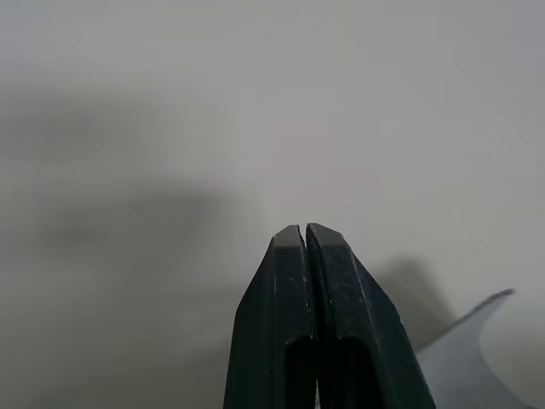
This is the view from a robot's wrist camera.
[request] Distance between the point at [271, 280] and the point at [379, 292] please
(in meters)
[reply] 0.022
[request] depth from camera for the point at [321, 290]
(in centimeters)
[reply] 6.7
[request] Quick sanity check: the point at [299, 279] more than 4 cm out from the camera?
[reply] Yes
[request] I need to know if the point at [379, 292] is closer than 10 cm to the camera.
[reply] Yes
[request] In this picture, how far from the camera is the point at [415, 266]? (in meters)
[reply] 0.170
